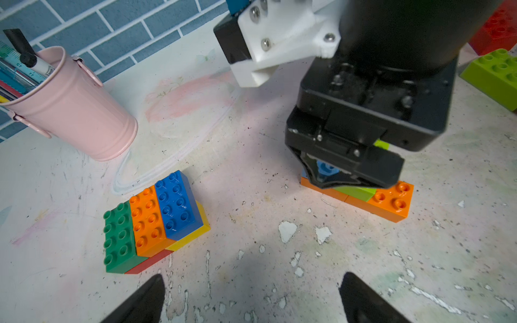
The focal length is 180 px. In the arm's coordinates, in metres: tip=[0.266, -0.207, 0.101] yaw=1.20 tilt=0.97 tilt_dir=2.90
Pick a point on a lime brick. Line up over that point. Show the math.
Lime brick: at (355, 192)
Going straight down, the gripper lands at: (270, 275)
Offset right in the picture: about 0.085 m
Offset up in the picture: about 0.063 m
Picture right, in the arm's axes = (cos(yaw), sin(yaw)) = (cos(1.20), sin(1.20)) = (0.362, 0.932)
Picture up, in the arm's axes = (-sin(yaw), cos(yaw)) = (-0.932, 0.362)
Move = offset right * picture right + offset up * picture up = 0.085 * (0.362, 0.932) + 0.063 * (-0.932, 0.362) = (-0.028, 0.102) m
New position = tip + move = (0.266, -0.207) + (-0.028, 0.102) = (0.238, -0.105) m
Length of the move = sqrt((-0.028)^2 + 0.102^2) = 0.106 m
Lined up before moving (within 0.02 m)? 0.106 >= 0.02, so no
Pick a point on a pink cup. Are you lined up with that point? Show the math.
Pink cup: at (69, 106)
Going straight down, the gripper lands at: (270, 275)
Offset right in the picture: about -0.233 m
Offset up in the picture: about 0.175 m
Picture right, in the arm's axes = (cos(yaw), sin(yaw)) = (cos(1.20), sin(1.20)) = (0.362, 0.932)
Picture up, in the arm's axes = (-sin(yaw), cos(yaw)) = (-0.932, 0.362)
Move = offset right * picture right + offset up * picture up = -0.233 * (0.362, 0.932) + 0.175 * (-0.932, 0.362) = (-0.247, -0.154) m
New position = tip + move = (0.266, -0.207) + (-0.247, -0.154) = (0.019, -0.361) m
Length of the move = sqrt((-0.247)^2 + (-0.154)^2) = 0.291 m
Lined up (within 0.02 m)? 0.291 >= 0.02, so no
